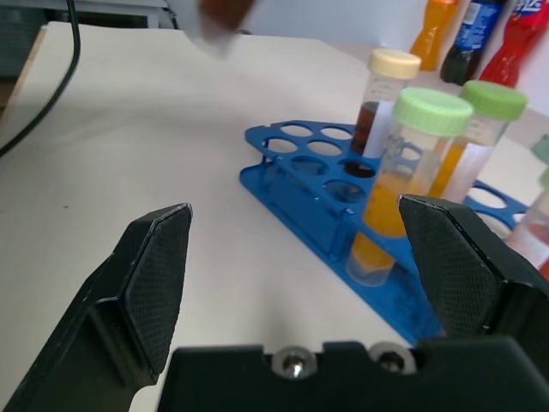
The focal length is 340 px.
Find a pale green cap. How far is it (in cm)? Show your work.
Pixel: (433, 112)
Opposite edges: (397, 100), (468, 123)
Size in the image = √((468 − 397)² + (123 − 100)²) = 75 px
Real size ≈ 3.2 cm
Distance = focal length × real size ÷ size in the image = 340 × 3.2 ÷ 75 = 14.5 cm
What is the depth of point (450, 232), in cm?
7.4
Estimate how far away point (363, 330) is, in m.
0.193
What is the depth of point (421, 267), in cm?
8.9
